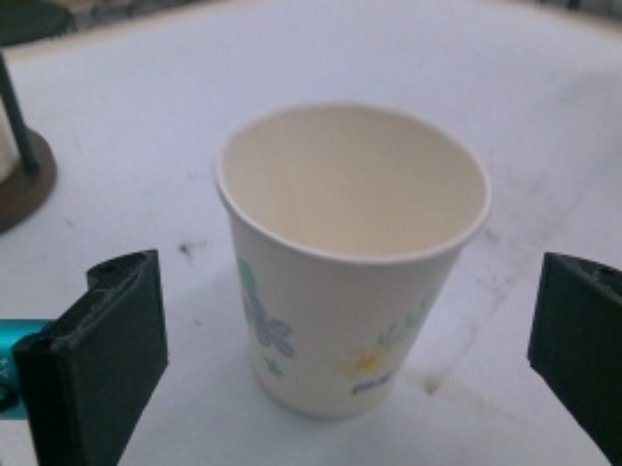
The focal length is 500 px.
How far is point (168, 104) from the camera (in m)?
0.32
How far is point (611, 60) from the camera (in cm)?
43.0
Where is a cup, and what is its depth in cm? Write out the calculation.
Position in the image: (354, 191)
Endpoints: (252, 367), (394, 112)
Size in the image = sqrt((394 - 252)^2 + (367 - 112)^2) = 292 px
Real size: about 9.3 cm
Distance = focal length * real size / size in the image = 500 * 9.3 / 292 = 15.9 cm
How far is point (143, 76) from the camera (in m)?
0.35
